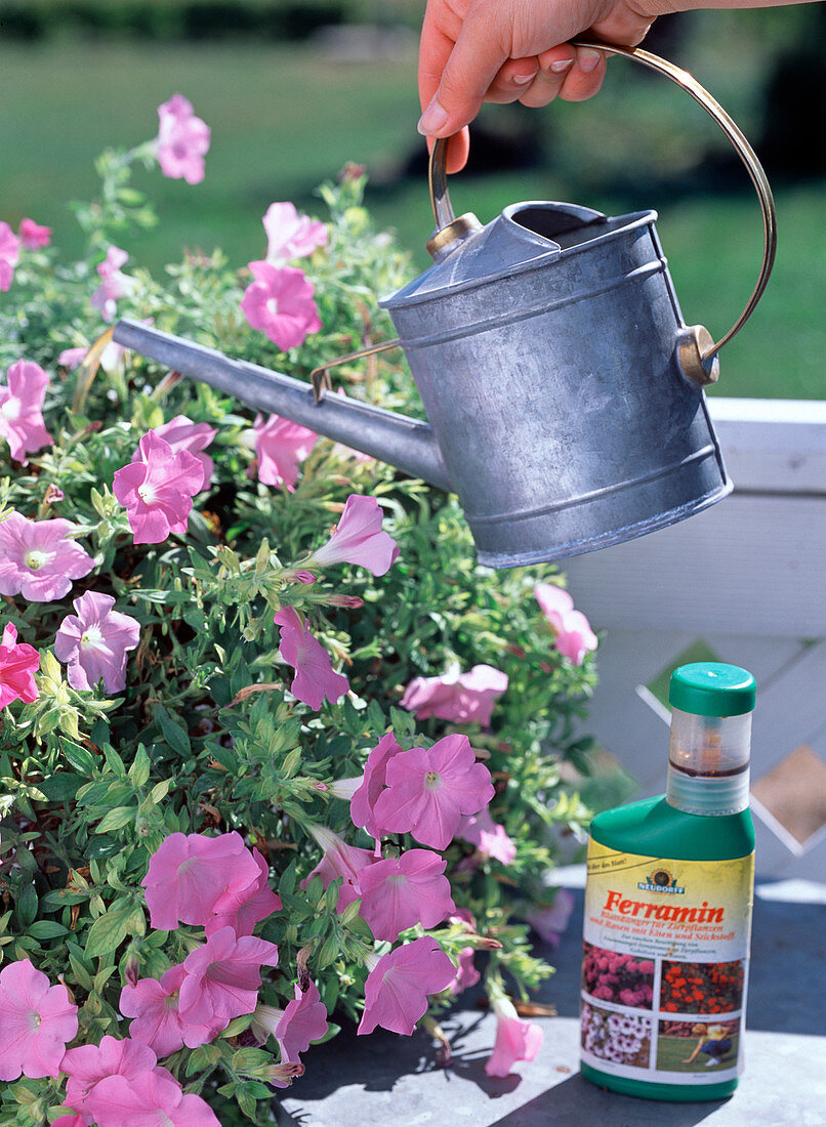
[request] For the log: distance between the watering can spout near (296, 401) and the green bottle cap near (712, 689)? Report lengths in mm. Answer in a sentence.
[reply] My estimate is 280 mm.
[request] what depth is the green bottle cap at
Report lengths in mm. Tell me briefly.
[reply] About 1051 mm.
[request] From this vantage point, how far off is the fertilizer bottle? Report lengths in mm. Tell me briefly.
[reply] 1063 mm.
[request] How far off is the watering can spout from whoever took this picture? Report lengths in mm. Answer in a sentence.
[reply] It's 1108 mm away.
